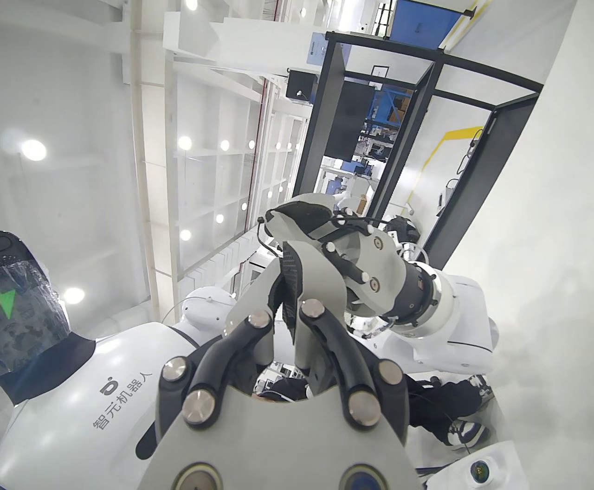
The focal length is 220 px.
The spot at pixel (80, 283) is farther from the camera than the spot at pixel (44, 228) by 1.4 feet.
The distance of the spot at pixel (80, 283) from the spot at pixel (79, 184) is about 3.7 feet.
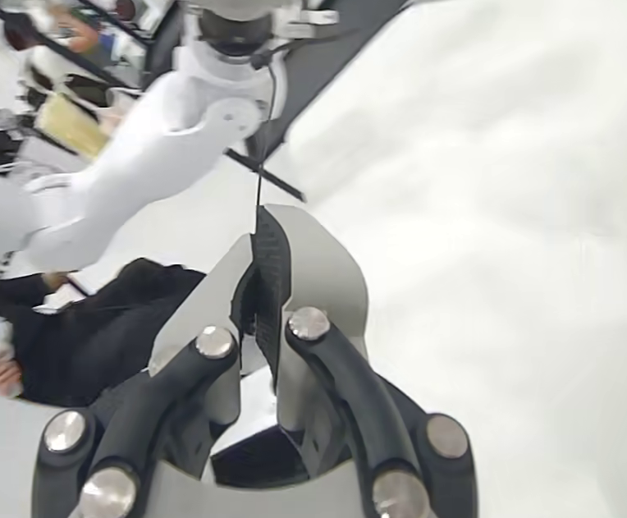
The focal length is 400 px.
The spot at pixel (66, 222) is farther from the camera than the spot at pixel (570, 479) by 0.5 feet.
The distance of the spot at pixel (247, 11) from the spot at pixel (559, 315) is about 1.0 feet.
